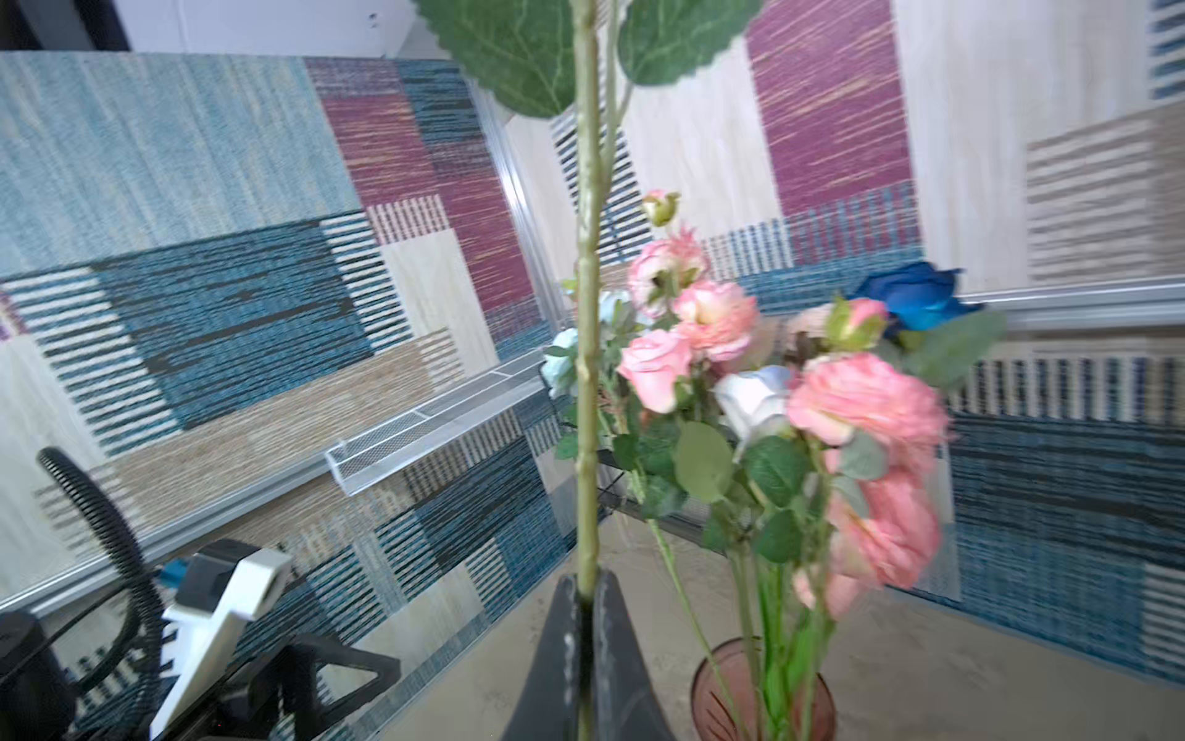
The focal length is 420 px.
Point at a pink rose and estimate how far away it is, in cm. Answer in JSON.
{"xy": [656, 359], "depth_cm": 29.5}
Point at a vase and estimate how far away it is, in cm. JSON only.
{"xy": [705, 693], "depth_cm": 32.6}
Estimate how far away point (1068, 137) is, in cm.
33.7
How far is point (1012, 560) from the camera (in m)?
0.484
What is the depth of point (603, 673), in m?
0.067
